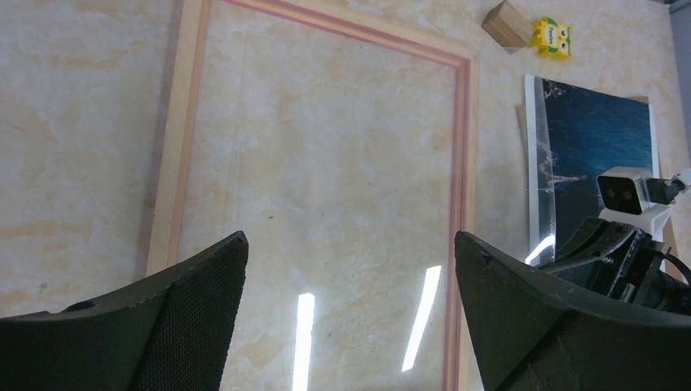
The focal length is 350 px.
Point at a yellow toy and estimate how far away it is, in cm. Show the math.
Pixel: (550, 40)
Endpoints: (548, 57), (556, 22)
Span in pixels = √((556 - 548)² + (57 - 22)²) = 36 px
True span ≈ 5.2 cm
Depth = focal length · true span / span in pixels = 350 · 5.2 / 36 = 50.6 cm
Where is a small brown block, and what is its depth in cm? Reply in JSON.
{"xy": [507, 24], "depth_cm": 45.4}
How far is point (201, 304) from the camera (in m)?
0.103
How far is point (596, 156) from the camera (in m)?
0.531
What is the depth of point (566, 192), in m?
0.502
